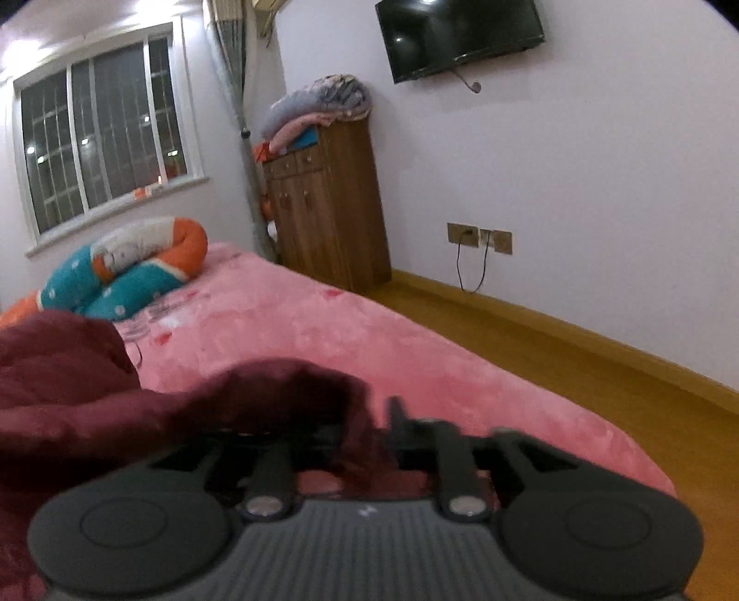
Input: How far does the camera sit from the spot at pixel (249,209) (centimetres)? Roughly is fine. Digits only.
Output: 208
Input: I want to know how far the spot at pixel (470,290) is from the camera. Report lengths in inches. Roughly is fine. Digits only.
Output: 51
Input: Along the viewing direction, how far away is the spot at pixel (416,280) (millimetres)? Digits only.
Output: 1556
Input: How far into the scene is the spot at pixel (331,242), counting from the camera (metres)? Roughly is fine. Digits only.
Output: 1.55
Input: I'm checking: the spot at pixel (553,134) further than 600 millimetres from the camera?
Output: Yes.
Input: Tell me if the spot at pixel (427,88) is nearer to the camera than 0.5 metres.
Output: No.
